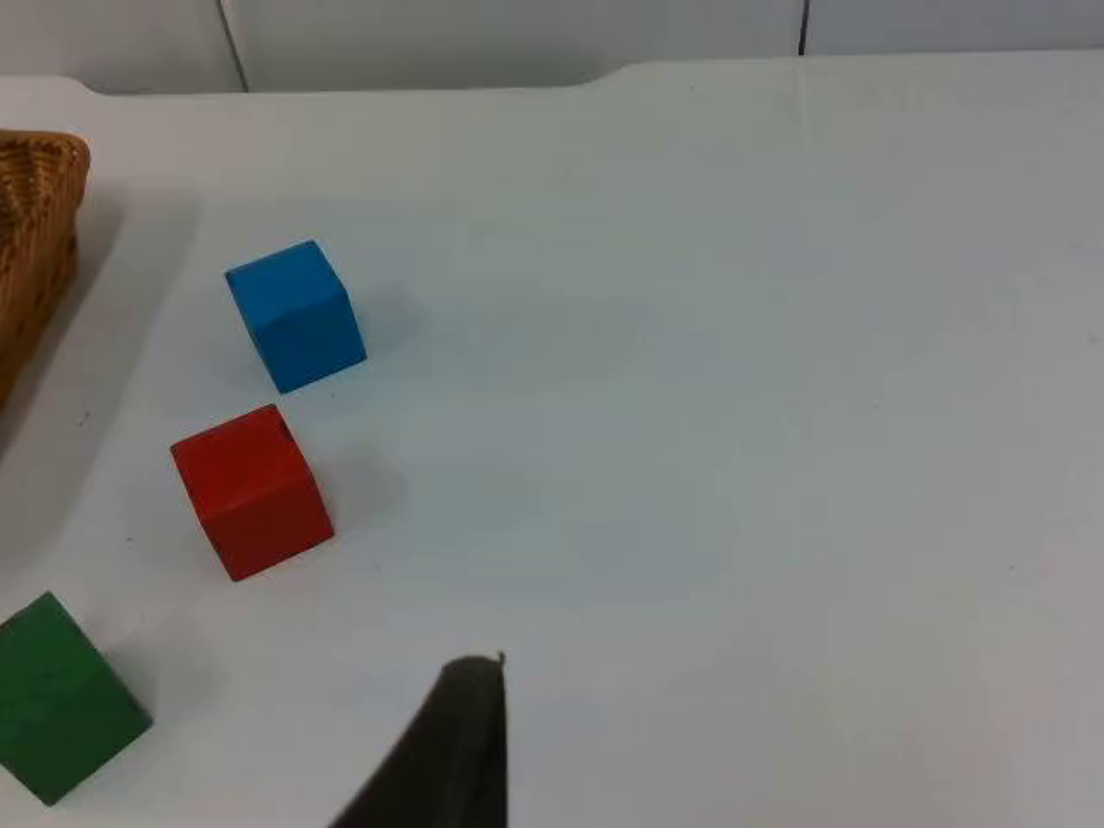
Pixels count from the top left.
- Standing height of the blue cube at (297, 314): 5 cm
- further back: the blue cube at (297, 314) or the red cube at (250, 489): the blue cube
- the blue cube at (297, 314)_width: 5 cm
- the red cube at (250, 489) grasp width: 5 cm
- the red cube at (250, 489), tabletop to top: 5 cm
